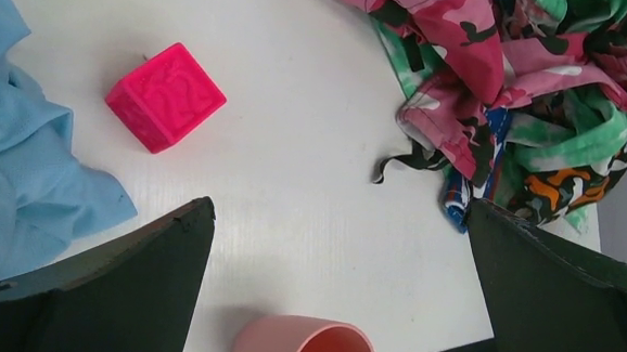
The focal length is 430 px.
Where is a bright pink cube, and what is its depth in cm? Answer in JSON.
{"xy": [165, 96], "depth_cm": 27.8}
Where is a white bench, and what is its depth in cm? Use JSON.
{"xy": [288, 161], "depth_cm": 39.0}
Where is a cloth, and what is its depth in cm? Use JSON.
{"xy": [38, 172], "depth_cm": 22.9}
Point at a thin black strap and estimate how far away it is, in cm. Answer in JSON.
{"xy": [416, 161], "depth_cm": 48.8}
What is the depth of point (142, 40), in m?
0.32
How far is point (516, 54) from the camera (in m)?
0.54
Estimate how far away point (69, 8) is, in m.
0.29
